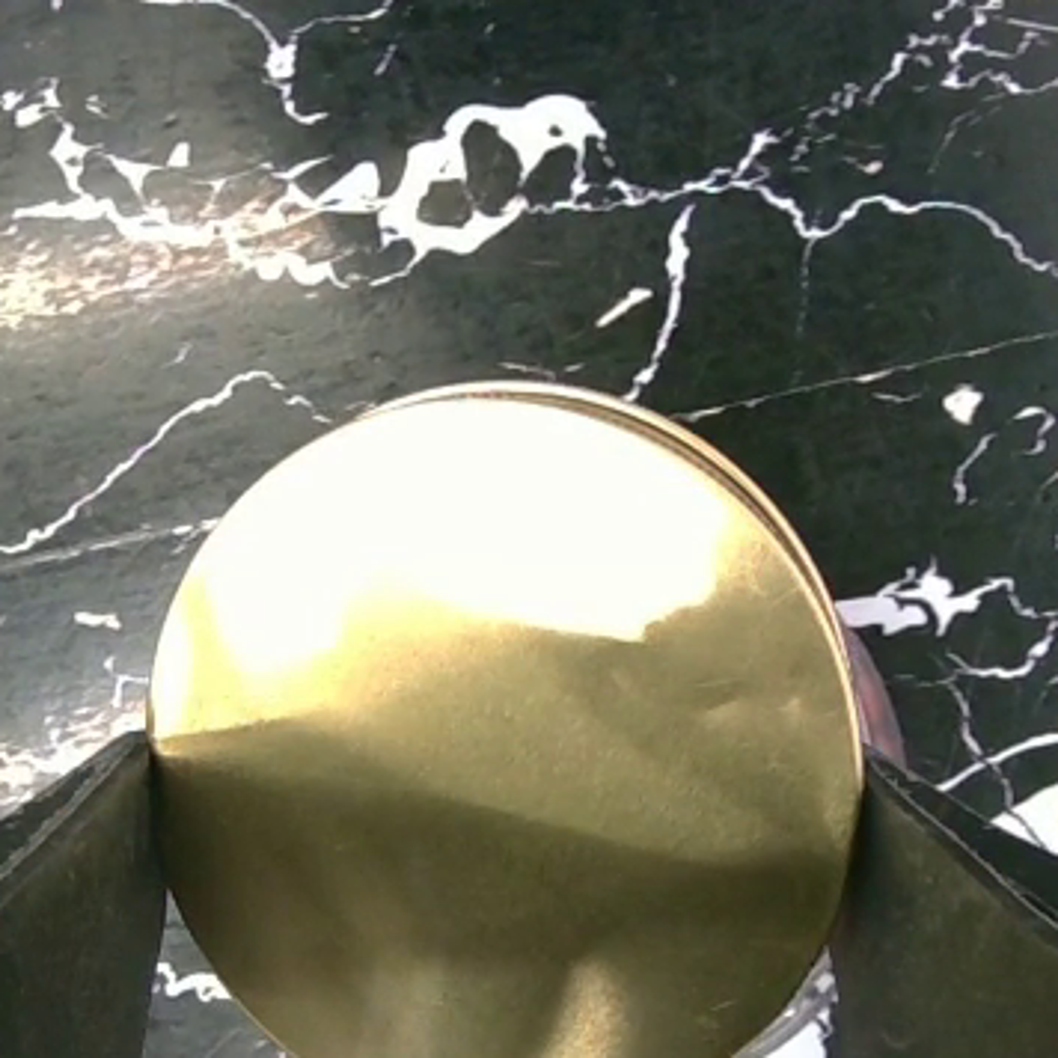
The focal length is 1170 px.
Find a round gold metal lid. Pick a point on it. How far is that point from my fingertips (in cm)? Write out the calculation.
Where the fingertips would meet: pixel (500, 765), depth ≈ 14.9 cm
Round gold metal lid: pixel (506, 732), depth ≈ 12.4 cm
Ahead = object depth − fingertip depth = 12.4 − 14.9 = -2.5 cm
Right of the fingertips ≈ 0.1 cm
Down from the fingertips ≈ -0.7 cm
Straight-line distance = √(ahead² + right² + down²) = √((-2.5)² + 0.1² + (-0.7)²) = 2.6 cm
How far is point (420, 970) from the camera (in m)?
0.129
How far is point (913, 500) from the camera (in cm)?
21.5
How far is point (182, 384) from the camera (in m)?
0.217
